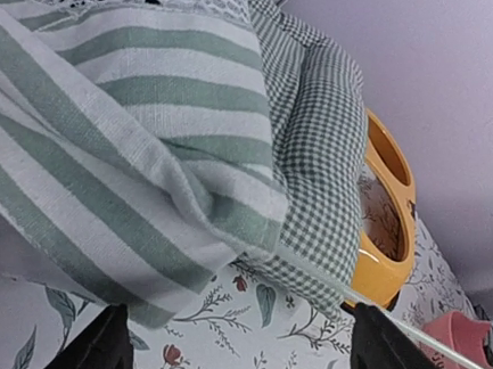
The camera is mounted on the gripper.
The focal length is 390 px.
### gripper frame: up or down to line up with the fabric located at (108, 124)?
up

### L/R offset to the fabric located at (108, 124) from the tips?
left by 3.3 centimetres

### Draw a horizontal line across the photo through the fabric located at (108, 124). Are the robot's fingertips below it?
yes

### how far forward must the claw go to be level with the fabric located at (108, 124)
2.2 centimetres

